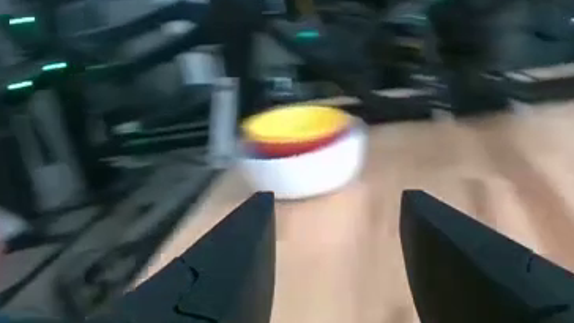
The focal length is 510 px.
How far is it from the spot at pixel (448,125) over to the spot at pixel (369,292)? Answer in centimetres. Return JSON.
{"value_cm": 37.1}
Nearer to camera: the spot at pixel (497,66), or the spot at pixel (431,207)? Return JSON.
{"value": "spot at pixel (431,207)"}
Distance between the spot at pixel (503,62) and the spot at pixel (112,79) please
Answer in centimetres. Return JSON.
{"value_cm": 65.4}
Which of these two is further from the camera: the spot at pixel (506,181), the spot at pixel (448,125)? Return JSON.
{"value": "spot at pixel (448,125)"}
